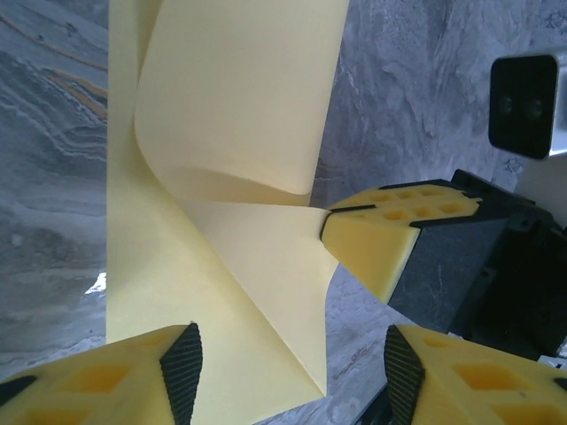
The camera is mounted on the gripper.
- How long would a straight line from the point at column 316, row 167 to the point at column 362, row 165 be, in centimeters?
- They're about 4.9 cm apart.
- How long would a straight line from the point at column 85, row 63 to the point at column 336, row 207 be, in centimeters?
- They're about 10.9 cm apart.
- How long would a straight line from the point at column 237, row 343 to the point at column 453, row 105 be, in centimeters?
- They're about 28.0 cm apart.
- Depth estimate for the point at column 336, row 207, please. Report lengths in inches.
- Around 6.2 in.
